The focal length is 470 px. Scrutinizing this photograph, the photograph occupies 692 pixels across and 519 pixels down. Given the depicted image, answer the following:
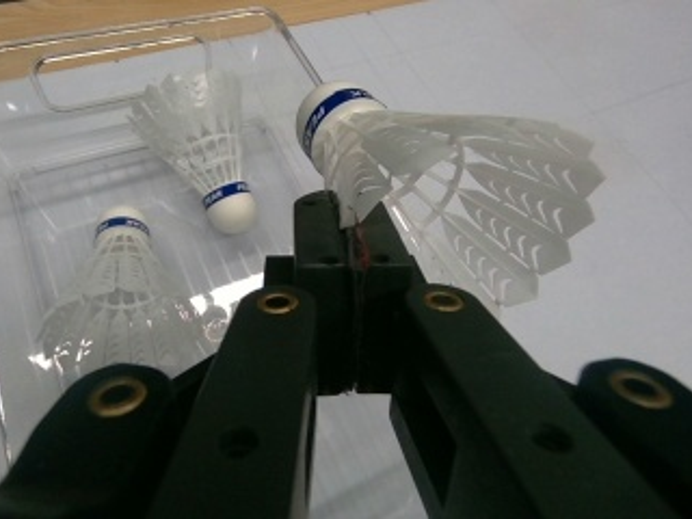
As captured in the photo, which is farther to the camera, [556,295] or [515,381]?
[556,295]

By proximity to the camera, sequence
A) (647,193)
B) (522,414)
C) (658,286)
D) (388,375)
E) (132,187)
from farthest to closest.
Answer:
(647,193), (658,286), (132,187), (388,375), (522,414)

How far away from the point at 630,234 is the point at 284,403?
13.26 inches

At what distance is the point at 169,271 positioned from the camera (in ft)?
0.785

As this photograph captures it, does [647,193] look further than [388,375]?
Yes

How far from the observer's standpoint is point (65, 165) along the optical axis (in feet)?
0.835

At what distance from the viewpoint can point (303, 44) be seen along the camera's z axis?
0.343 meters

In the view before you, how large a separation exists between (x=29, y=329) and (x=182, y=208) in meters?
0.098

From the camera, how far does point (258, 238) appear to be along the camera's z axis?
0.856ft

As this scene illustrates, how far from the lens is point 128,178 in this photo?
0.259 m

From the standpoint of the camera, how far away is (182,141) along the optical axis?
0.749 ft

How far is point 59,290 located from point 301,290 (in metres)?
0.195

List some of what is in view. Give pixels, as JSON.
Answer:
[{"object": "shuttlecock", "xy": [455, 184]}]

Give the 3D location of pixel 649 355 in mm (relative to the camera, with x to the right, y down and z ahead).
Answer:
(177, 56, 287)

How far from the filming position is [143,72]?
297 millimetres

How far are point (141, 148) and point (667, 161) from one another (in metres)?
0.377

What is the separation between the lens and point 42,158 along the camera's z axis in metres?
0.253

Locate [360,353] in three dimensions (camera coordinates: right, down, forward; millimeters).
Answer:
(2, 18, 88)
